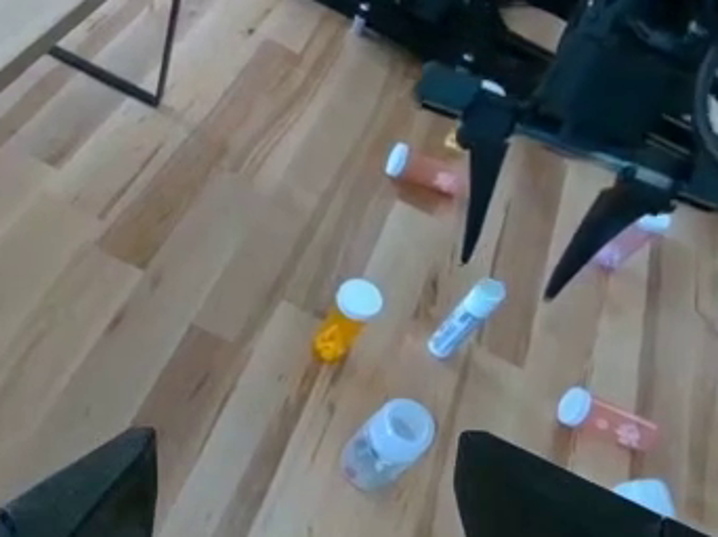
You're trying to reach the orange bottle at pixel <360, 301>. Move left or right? right
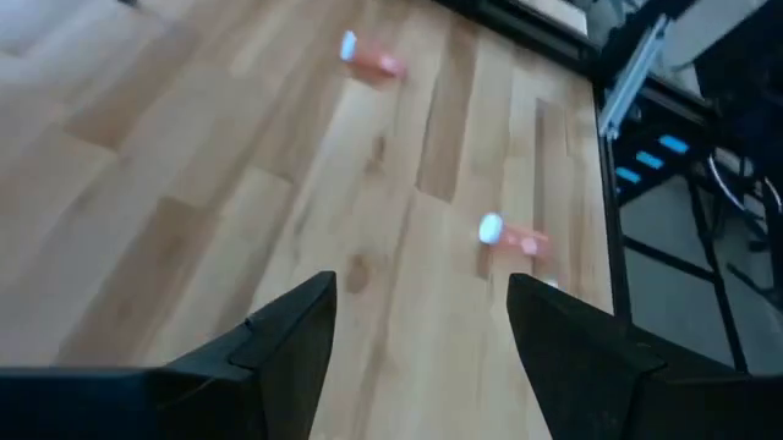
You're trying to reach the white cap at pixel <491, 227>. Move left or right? right
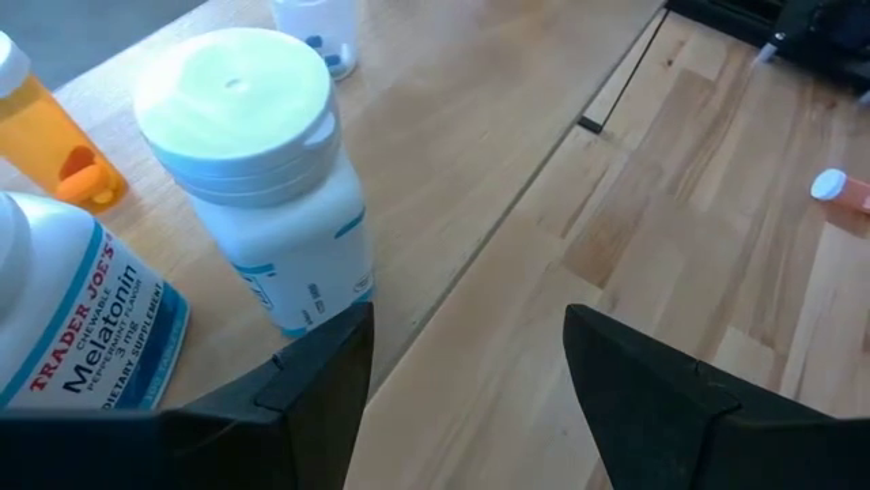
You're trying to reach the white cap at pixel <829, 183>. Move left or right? right
